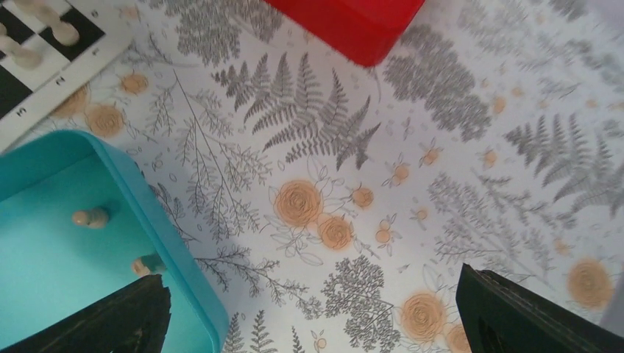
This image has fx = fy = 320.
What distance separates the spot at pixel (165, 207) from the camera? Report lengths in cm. 25.6 centimeters
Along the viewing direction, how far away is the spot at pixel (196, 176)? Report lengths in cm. 26.4 centimeters
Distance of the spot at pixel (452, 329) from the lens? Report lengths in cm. 27.5 centimeters
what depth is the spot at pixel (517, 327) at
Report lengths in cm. 7.3 centimeters
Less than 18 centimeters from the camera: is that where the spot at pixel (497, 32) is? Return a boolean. False
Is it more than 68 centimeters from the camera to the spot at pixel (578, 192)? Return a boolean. False
